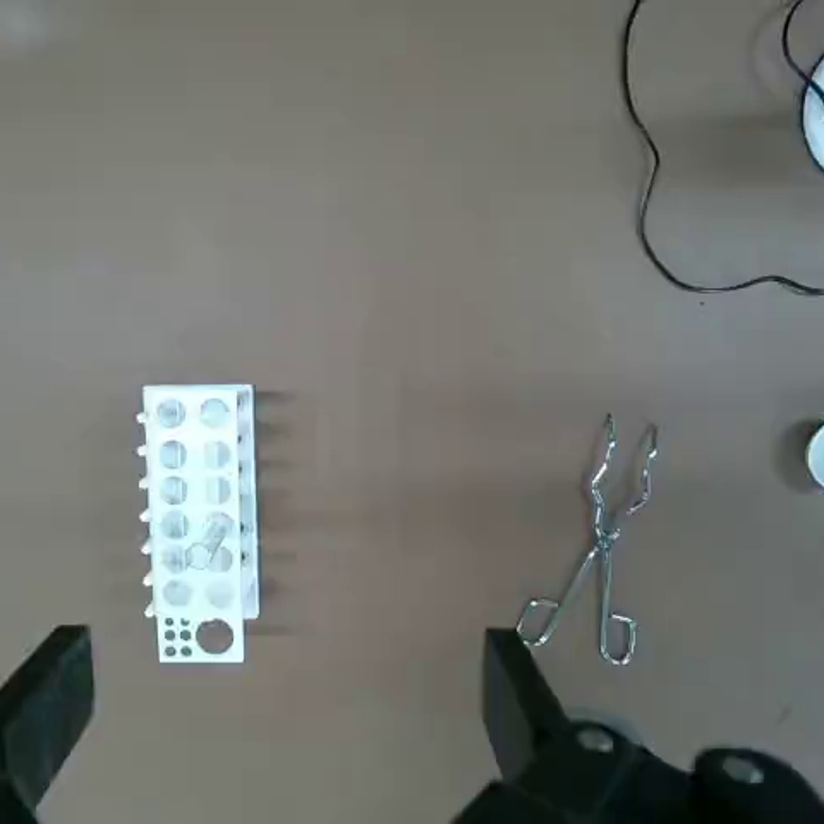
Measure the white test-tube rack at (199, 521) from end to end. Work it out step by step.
Real size ≈ 22.6 cm
Endpoints: (196, 385), (203, 663)
Apparent size = √((203 − 196)² + (663 − 385)²) = 278 px
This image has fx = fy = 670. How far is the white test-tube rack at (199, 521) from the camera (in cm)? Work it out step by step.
Distance from the camera = focal length × real size / apparent size = 670 × 22.6 / 278 = 54.5 cm
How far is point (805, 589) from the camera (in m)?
0.61
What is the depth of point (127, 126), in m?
0.59
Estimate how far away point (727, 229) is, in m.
0.58
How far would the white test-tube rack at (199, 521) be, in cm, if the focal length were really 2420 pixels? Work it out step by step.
Distance from the camera = focal length × real size / apparent size = 2420 × 22.6 / 278 = 196.7 cm
